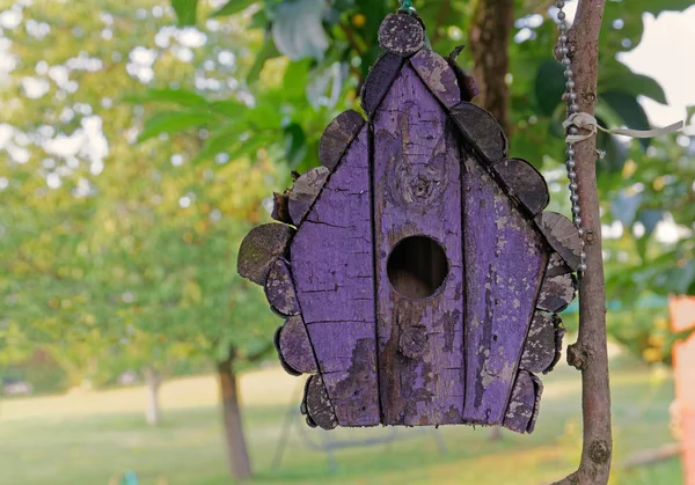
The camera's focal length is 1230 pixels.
What is the maximum extent of the wooden plank at (439, 226)?
A: 35.1 centimetres
B: 12.6 centimetres
C: 21.0 centimetres
D: 58.6 centimetres
C
Grasp planning: width of the birdhouse entrance hole?
A: 6.9 centimetres
B: 3.9 centimetres
B
Between the wooden plank at (439, 226) and the birdhouse entrance hole at (417, 267), what's the distance?
A: 24.9 centimetres
B: 14.3 centimetres
C: 8.2 centimetres
D: 43.5 centimetres
C
Is the breadth of the wooden plank at (439, 226) smaller than 2.2 centimetres?
A: Yes
B: No
B
2 centimetres: is the dark knot in wood at (418, 181) wider than that?
A: No
B: Yes
B
Give me the range from the camera to the wooden plank at (439, 226).
A: 44.5 centimetres
B: 72.1 centimetres
B
